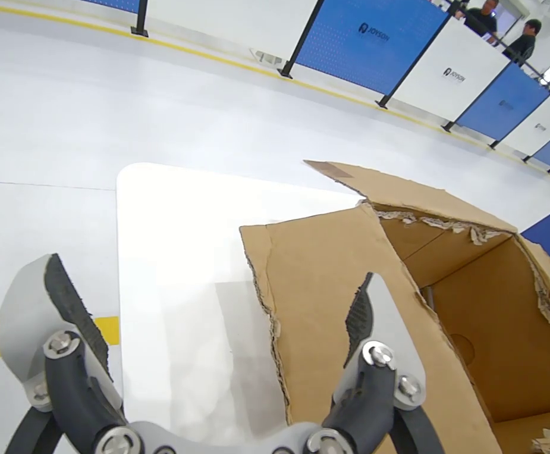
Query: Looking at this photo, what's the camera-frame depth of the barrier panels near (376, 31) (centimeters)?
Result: 309.1 centimeters.
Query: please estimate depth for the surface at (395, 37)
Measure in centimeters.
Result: 324.1 centimeters.
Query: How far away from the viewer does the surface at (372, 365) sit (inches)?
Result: 3.2 inches.
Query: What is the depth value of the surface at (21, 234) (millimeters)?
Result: 840 millimeters.
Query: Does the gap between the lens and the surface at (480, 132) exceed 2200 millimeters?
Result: Yes.
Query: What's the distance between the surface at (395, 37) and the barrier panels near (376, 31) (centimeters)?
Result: 27.8 centimeters.
